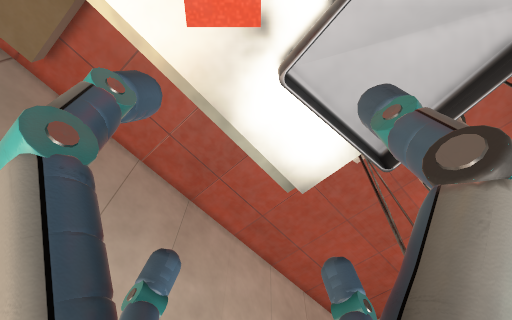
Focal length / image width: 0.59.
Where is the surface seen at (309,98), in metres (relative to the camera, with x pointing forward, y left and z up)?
(0.328, -0.057, 0.066)

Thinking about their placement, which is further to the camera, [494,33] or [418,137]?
[494,33]

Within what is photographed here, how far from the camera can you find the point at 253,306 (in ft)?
4.542

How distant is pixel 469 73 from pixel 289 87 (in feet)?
0.626

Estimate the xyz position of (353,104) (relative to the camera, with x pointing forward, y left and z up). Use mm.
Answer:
(339, -107, 61)

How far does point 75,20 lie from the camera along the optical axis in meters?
1.104

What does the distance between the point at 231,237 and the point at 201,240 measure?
0.756ft

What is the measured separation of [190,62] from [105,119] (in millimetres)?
270

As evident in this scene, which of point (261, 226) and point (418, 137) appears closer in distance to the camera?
point (418, 137)

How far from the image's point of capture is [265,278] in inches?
62.59

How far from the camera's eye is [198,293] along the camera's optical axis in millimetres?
1182

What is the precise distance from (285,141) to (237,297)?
1158mm

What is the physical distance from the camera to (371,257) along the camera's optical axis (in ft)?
5.444

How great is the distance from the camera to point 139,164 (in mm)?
1368

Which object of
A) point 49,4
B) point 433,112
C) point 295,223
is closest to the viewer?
point 433,112

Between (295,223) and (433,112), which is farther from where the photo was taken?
(295,223)

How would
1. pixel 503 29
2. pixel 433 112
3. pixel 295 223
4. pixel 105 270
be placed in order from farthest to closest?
pixel 295 223 → pixel 503 29 → pixel 433 112 → pixel 105 270

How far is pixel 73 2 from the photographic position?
99.4cm

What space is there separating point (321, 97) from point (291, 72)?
0.044 metres

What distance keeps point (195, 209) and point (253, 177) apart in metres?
0.329

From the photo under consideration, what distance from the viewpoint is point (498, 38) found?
0.991 ft

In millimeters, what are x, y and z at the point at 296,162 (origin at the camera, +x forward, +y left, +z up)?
(383, -50, -3)

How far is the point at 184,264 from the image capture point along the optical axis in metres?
1.216
